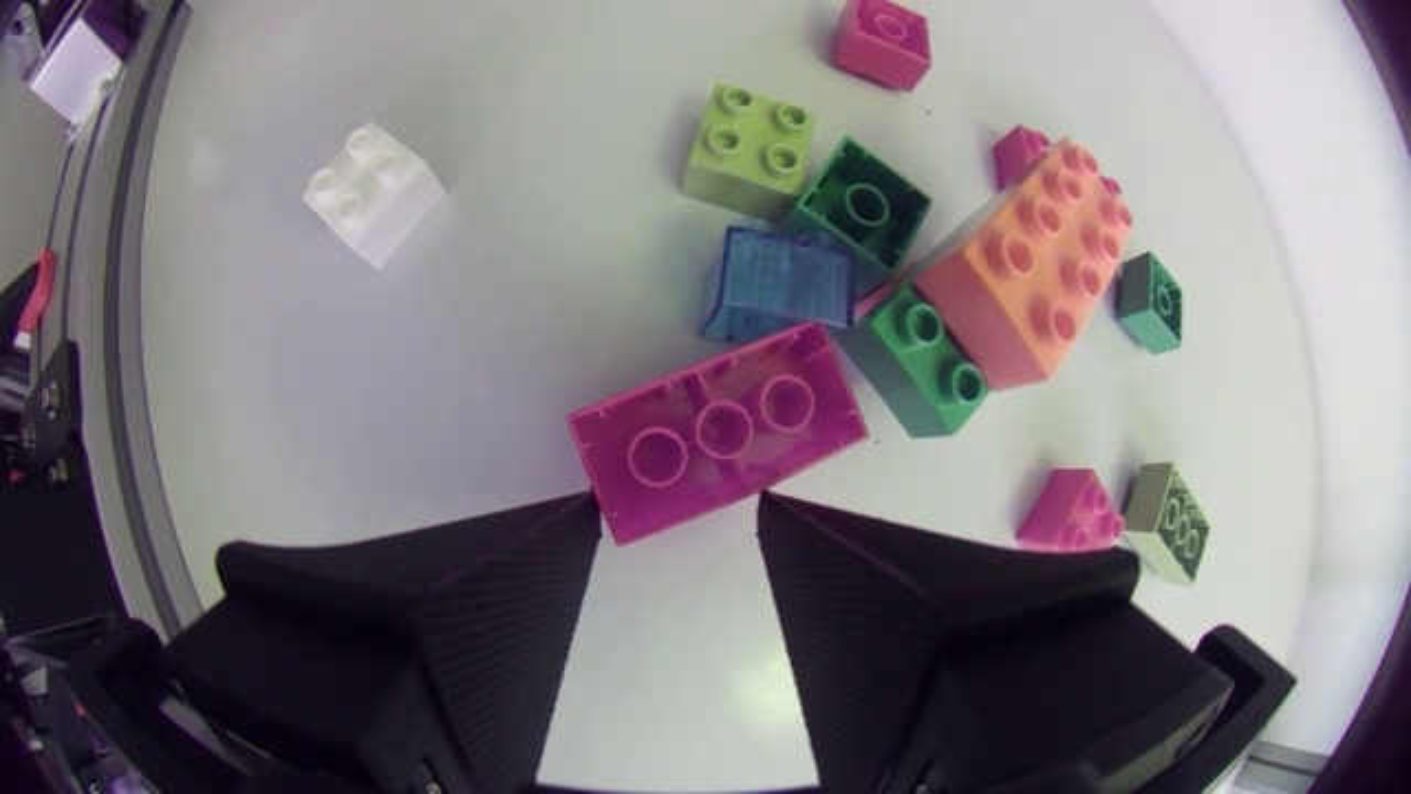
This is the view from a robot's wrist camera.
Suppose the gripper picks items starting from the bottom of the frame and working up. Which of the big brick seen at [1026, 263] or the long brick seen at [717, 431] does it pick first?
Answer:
the long brick
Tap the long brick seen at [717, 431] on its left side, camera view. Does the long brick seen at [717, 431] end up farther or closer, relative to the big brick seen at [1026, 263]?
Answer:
closer
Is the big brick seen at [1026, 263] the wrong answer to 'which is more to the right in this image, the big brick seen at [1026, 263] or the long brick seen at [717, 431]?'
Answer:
no
